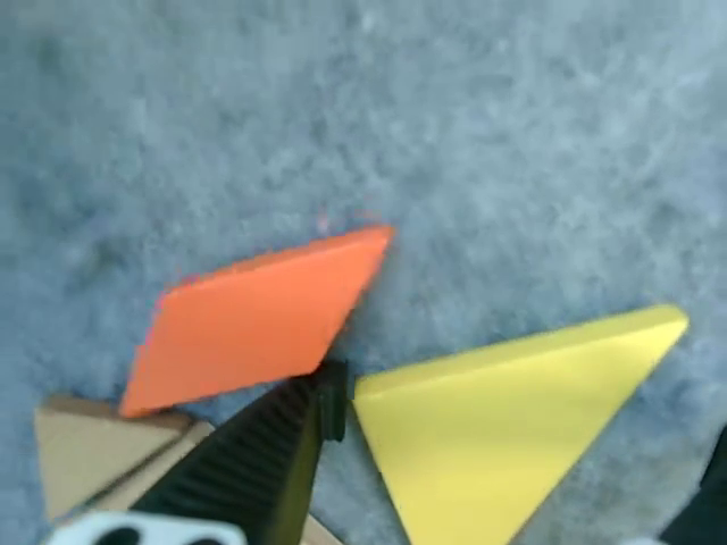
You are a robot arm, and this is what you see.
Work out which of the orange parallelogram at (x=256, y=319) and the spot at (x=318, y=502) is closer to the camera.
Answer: orange parallelogram at (x=256, y=319)
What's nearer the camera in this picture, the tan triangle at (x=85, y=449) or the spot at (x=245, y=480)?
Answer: spot at (x=245, y=480)
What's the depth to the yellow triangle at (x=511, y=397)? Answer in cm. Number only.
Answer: 10.7
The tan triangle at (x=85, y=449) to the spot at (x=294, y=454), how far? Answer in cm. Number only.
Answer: 6.0
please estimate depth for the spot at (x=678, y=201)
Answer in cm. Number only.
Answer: 9.6
